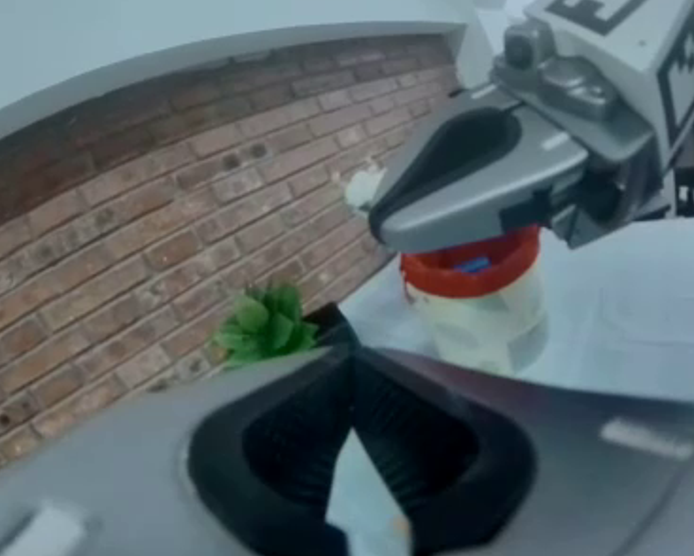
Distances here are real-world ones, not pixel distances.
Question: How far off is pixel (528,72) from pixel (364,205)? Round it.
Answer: ~44 cm

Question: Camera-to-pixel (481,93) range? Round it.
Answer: ~14 cm

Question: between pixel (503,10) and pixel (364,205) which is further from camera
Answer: Pixel (503,10)

